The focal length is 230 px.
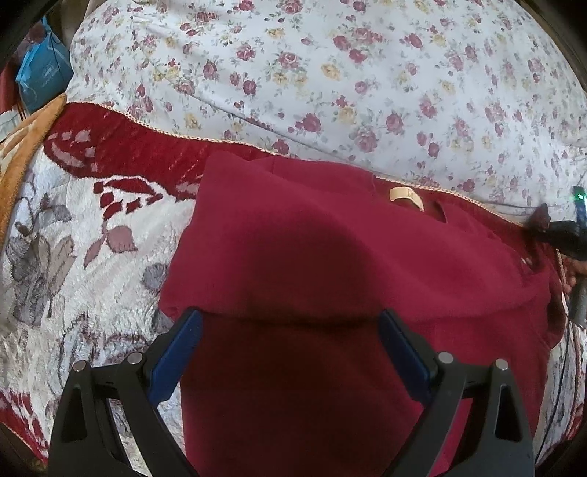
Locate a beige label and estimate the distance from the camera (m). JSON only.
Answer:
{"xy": [405, 194], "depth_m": 0.232}

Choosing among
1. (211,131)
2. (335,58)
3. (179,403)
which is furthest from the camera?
(211,131)

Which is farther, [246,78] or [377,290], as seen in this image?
[246,78]

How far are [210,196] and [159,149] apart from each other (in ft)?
0.612

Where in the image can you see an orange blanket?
(26, 146)

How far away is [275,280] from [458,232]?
0.203 meters

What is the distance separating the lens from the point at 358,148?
267 mm

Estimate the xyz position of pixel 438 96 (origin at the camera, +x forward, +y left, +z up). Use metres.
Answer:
(0.209, -0.204, 0.207)

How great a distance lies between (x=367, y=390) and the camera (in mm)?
97

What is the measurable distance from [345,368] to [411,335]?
0.141 ft

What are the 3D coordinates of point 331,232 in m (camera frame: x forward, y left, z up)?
(0.146, -0.027, 0.009)

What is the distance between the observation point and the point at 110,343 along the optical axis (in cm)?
10.4

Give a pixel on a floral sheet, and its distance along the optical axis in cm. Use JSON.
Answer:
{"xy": [330, 73], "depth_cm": 22.2}

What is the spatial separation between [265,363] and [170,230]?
0.127 m

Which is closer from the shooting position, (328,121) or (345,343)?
(345,343)

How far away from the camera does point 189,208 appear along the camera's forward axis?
0.597 feet

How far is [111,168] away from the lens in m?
0.220

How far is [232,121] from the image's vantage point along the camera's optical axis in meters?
0.268

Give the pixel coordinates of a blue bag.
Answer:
(40, 76)

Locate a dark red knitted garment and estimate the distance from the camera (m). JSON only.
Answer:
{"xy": [312, 238], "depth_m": 0.144}

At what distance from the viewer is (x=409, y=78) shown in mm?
207

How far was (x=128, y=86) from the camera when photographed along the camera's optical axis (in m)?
0.233
